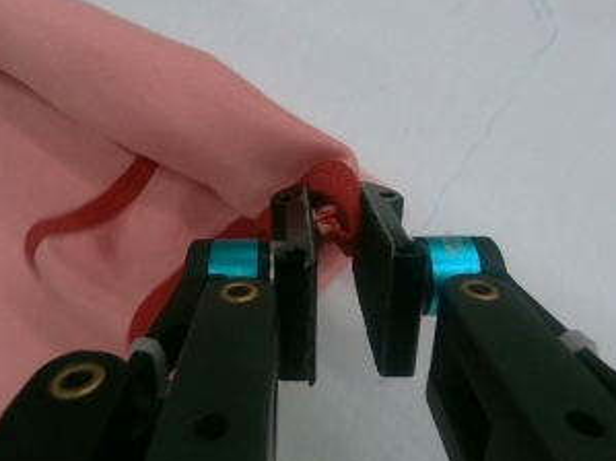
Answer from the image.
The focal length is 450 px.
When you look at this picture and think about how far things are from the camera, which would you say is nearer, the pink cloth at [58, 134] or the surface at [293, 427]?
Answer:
The closer one is the surface at [293, 427].
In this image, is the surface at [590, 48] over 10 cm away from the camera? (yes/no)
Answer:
Yes.
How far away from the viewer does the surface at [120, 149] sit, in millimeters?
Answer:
Around 172 mm.
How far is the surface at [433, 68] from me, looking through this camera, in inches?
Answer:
That's 7 in.
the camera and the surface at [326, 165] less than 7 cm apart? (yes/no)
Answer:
No.
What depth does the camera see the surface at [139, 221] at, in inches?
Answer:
Maybe 6 in.
